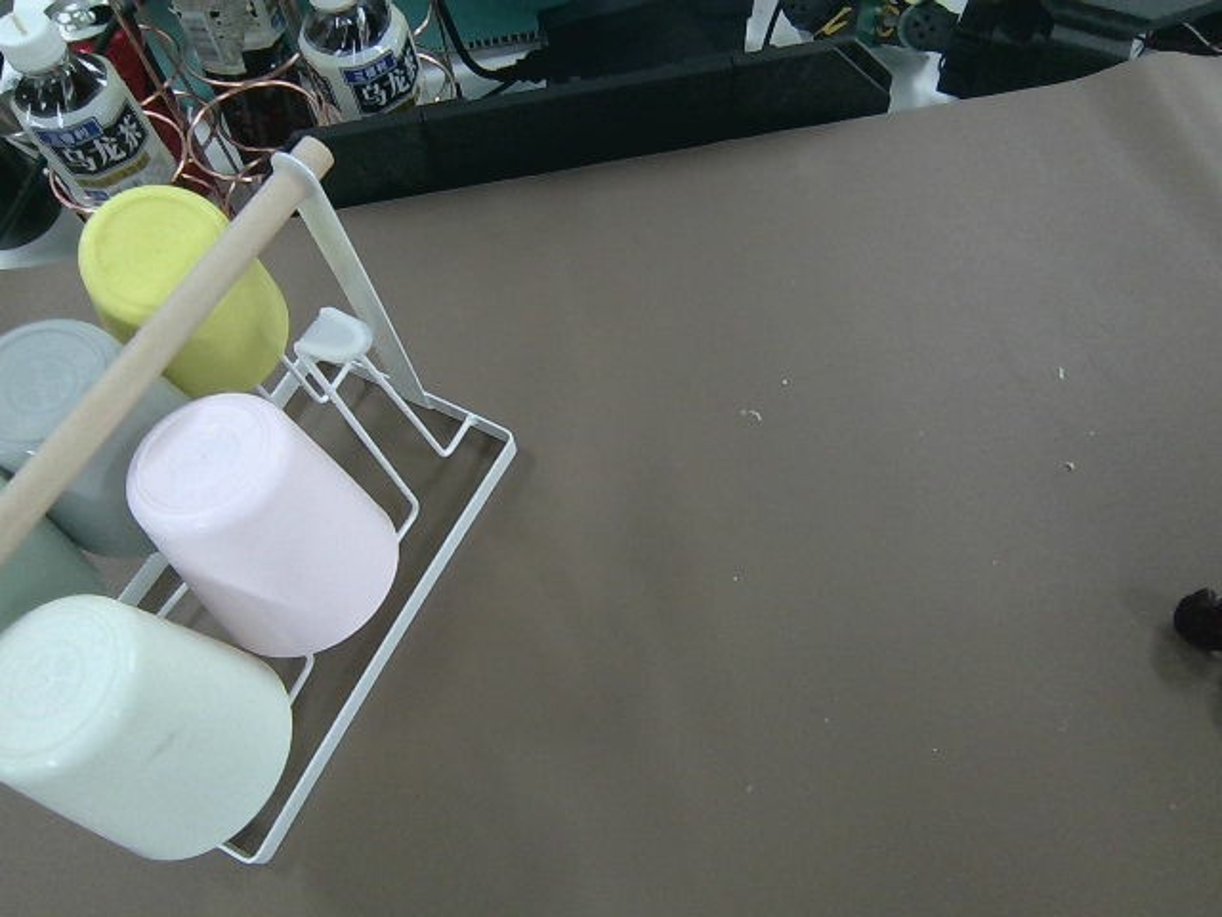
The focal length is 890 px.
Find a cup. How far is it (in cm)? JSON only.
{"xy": [264, 526], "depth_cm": 28.7}
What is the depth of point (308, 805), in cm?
39.0
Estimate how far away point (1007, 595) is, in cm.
42.1
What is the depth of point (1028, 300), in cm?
49.4
